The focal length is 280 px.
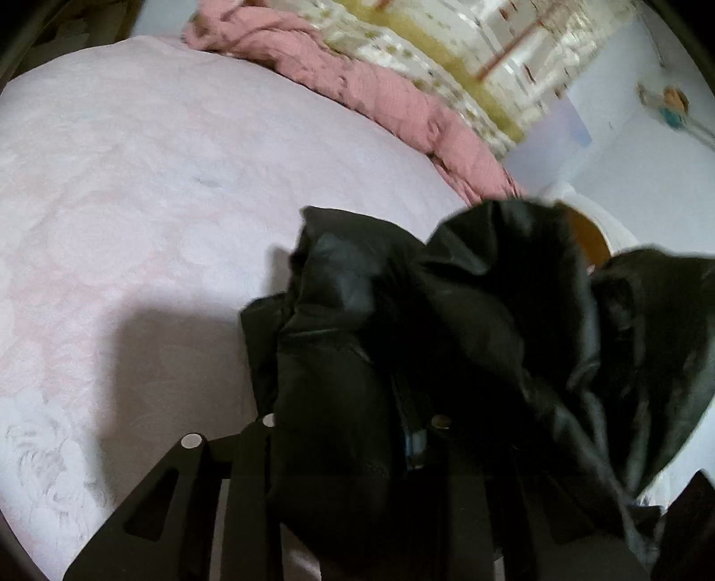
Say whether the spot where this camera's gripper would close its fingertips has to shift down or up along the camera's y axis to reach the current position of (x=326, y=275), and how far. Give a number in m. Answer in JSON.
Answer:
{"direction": "up", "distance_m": 0.043}

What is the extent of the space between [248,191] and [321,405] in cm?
19.7

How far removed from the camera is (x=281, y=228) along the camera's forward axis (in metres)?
0.204

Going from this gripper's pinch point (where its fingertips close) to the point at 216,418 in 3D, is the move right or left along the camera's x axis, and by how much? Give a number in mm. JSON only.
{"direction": "left", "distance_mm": 64}

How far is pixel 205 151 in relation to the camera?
8.12 inches

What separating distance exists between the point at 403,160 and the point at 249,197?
1.763 ft

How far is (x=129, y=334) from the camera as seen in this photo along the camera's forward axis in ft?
0.323

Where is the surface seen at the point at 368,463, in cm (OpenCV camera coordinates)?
(0.3, 4.5, 6.5)

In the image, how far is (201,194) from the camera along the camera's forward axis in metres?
0.174

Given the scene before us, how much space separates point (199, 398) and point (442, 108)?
3.554 feet

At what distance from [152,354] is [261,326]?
6.0 centimetres

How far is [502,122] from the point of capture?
3.167 ft

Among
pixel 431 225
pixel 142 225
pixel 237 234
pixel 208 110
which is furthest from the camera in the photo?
pixel 431 225

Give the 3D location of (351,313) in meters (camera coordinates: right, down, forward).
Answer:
(-0.002, 0.005, 0.093)

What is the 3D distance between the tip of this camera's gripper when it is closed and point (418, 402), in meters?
0.049

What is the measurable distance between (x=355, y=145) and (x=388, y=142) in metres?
0.238

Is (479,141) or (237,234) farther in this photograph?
(479,141)

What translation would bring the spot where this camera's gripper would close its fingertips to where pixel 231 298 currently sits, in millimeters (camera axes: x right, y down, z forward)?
(-70, -35, 15)

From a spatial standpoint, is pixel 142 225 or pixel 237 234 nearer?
pixel 142 225

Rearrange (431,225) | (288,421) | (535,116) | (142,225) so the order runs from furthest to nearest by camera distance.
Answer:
(535,116) > (431,225) > (142,225) > (288,421)

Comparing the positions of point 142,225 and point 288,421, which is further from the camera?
point 142,225

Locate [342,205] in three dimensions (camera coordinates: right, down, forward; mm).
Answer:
(-15, -100, 283)

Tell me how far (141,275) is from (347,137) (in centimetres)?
48.9

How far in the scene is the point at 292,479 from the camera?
0.059 meters

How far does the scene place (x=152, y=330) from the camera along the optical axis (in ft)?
0.354

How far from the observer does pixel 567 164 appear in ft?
3.772

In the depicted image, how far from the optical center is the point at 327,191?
0.941 ft
